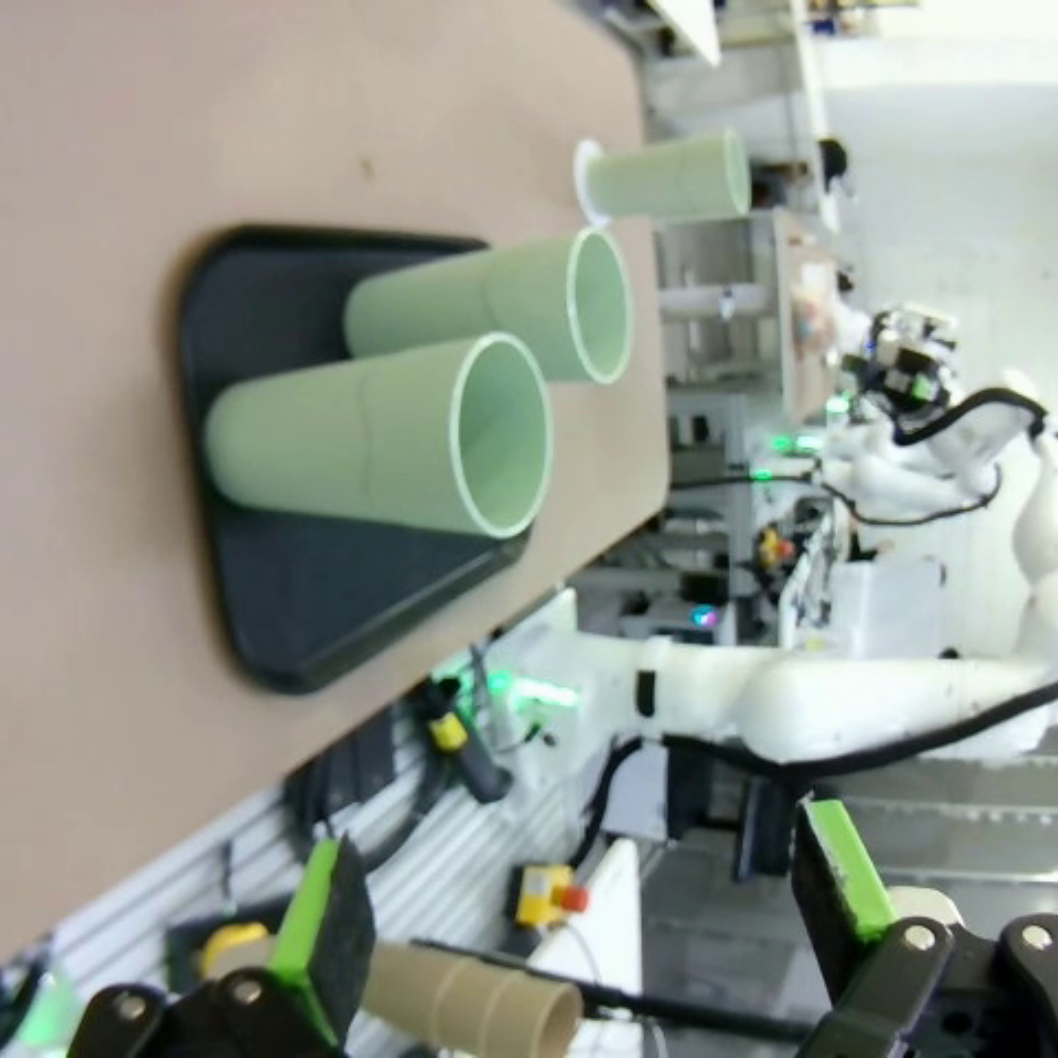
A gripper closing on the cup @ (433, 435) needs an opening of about 2.9in.
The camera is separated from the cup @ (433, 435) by 12.0in.
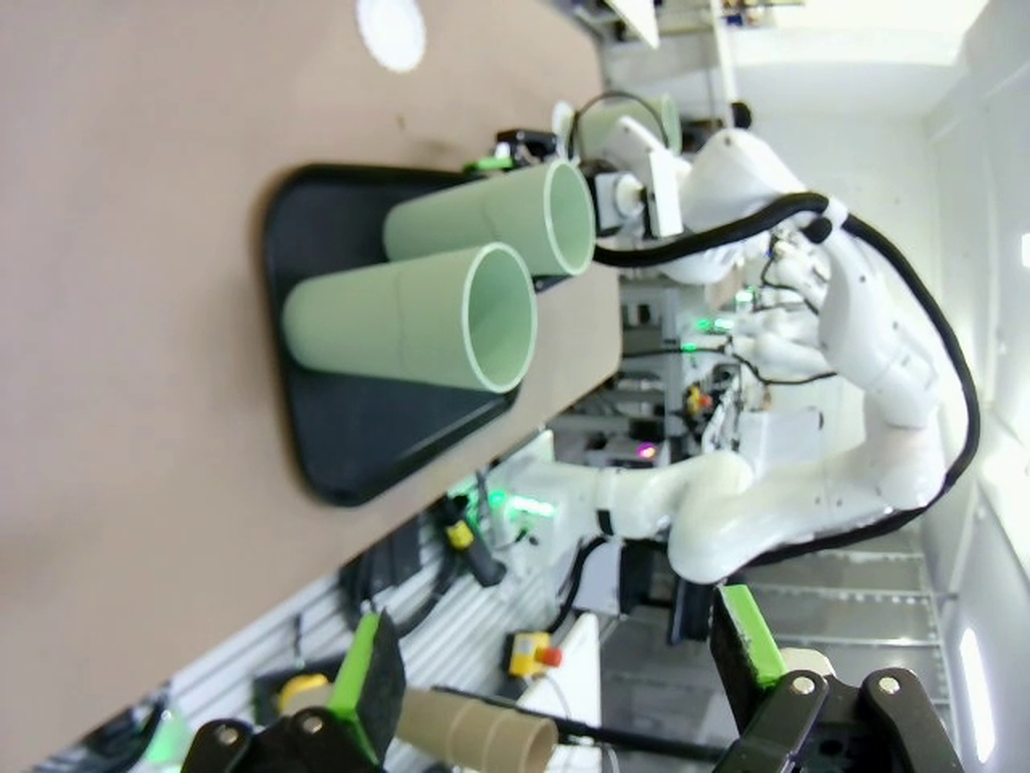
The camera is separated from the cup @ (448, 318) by 12.0in.
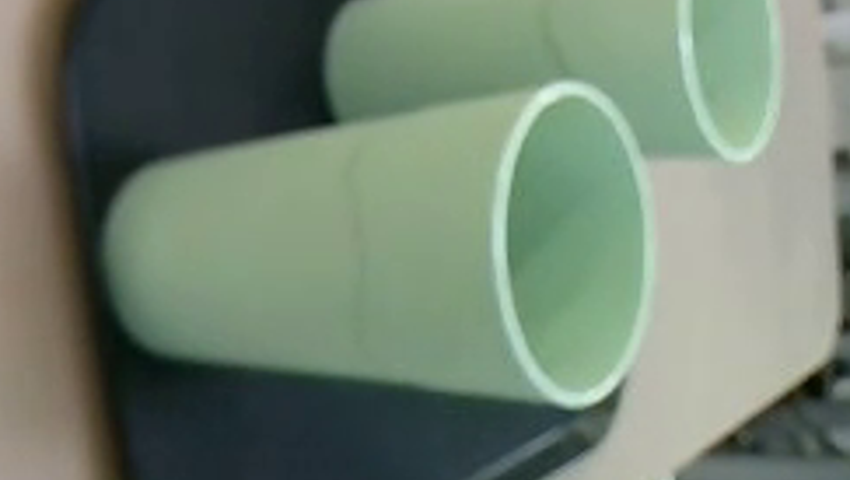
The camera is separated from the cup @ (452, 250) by 12.1in.
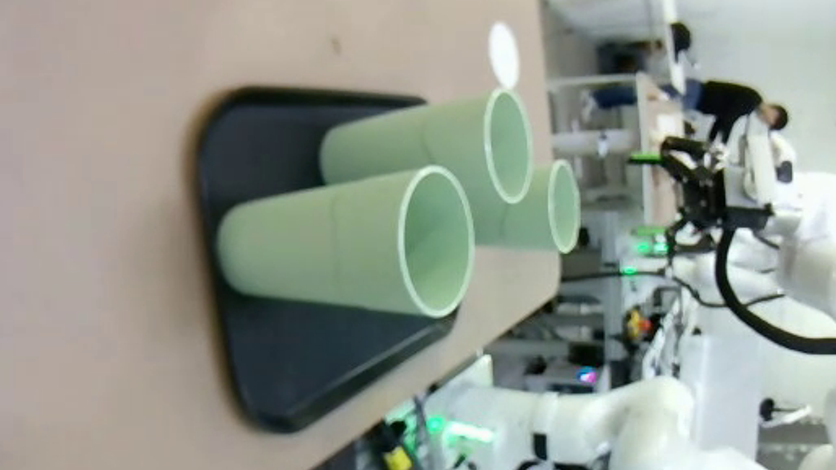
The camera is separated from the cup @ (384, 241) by 12.0in.
